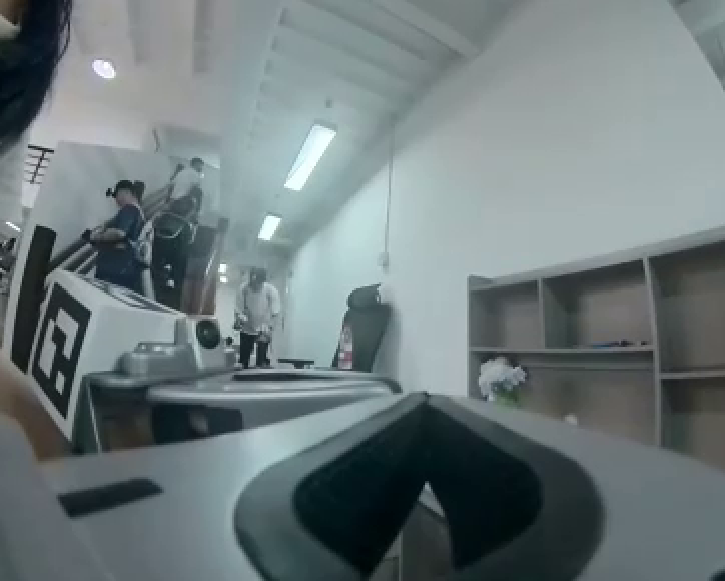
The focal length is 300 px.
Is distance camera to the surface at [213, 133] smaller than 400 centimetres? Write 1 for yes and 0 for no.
1

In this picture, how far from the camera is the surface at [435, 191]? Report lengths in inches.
63.8 inches.

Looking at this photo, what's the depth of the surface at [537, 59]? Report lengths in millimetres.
962 millimetres.

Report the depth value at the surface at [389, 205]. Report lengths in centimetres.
216.5 centimetres.

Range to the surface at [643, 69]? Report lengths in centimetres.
53.5 centimetres.

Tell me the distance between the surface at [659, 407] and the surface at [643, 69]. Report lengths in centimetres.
102.5 centimetres.

